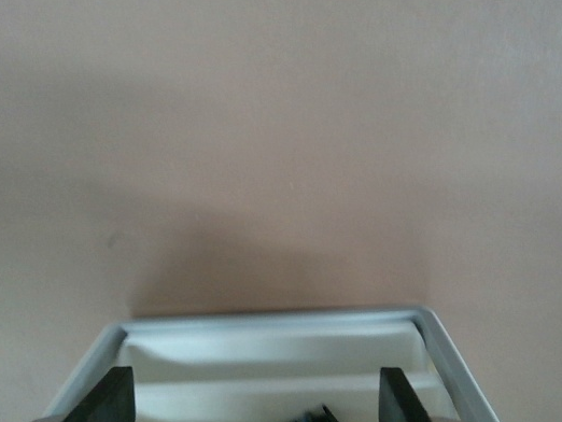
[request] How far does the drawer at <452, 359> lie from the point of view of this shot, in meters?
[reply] 0.290 m
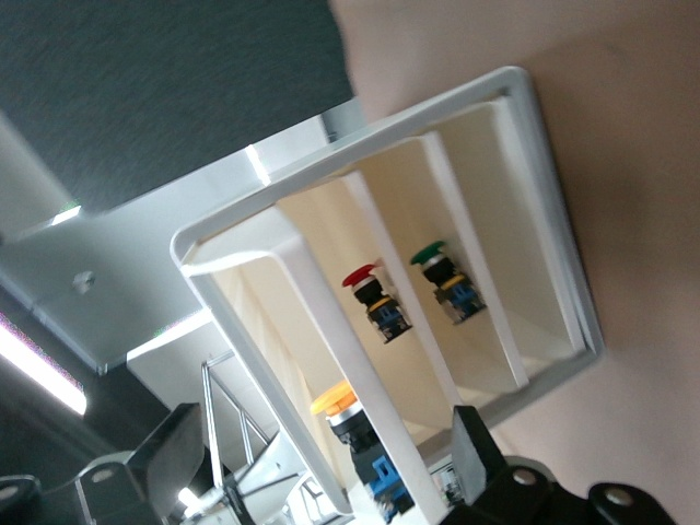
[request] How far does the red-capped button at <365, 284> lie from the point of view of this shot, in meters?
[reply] 0.422 m
